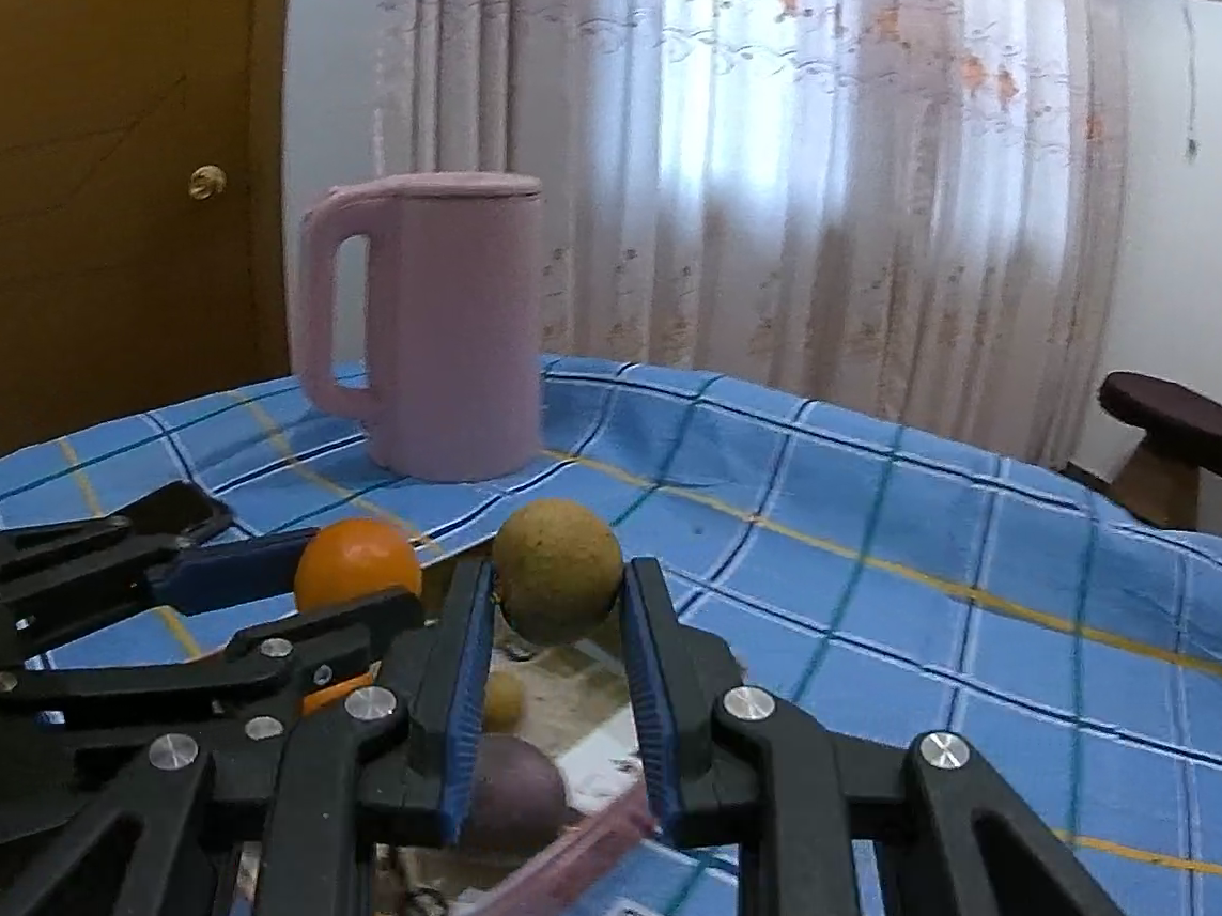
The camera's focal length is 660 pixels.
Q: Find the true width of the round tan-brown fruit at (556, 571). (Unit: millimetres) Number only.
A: 23
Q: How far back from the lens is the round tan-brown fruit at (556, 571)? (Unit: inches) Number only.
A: 4.3
